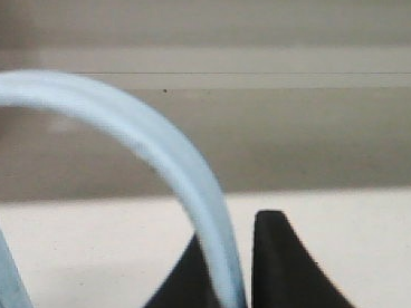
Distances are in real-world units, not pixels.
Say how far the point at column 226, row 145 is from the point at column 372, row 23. 24 centimeters.
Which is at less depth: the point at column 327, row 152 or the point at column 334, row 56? The point at column 327, row 152.
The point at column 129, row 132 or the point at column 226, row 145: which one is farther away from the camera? The point at column 226, row 145.
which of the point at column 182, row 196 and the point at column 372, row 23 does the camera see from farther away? The point at column 372, row 23.
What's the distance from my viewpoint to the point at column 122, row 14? 57 centimeters.
